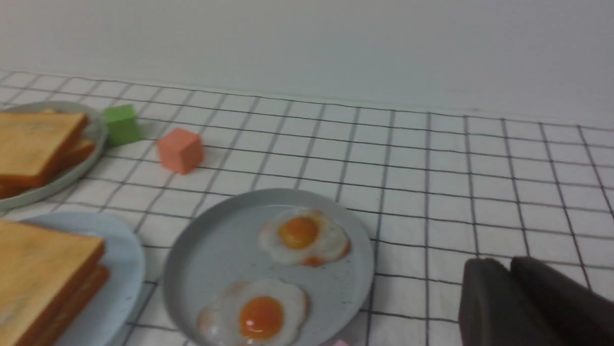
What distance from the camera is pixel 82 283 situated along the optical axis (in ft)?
1.301

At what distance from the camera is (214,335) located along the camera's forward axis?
1.217 ft

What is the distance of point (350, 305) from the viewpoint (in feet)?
1.278

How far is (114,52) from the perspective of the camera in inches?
26.83

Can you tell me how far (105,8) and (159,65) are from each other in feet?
0.322

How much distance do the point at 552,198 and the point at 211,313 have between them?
1.212 feet

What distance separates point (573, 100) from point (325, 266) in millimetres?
402

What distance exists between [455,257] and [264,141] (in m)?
0.278

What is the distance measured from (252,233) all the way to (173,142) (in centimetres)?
15.5

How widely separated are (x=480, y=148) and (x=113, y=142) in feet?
1.495

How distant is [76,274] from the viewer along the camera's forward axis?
37.9 centimetres

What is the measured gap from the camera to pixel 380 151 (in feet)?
1.835

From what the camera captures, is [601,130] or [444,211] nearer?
[444,211]

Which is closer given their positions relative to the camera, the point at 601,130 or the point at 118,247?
the point at 118,247

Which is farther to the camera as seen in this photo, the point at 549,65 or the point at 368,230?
the point at 549,65

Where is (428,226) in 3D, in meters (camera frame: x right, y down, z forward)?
(0.124, 0.055, 0.461)

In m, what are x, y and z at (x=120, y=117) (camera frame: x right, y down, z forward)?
(-0.229, -0.068, 0.571)

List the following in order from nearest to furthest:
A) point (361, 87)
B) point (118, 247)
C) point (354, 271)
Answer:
1. point (354, 271)
2. point (118, 247)
3. point (361, 87)

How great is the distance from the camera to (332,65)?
0.621m

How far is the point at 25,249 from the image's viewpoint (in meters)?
0.394

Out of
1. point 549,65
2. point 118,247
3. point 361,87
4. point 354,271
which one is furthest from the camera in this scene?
point 361,87

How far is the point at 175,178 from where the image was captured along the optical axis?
537mm

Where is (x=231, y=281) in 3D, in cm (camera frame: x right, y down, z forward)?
(-6.9, 9.9, 41.6)
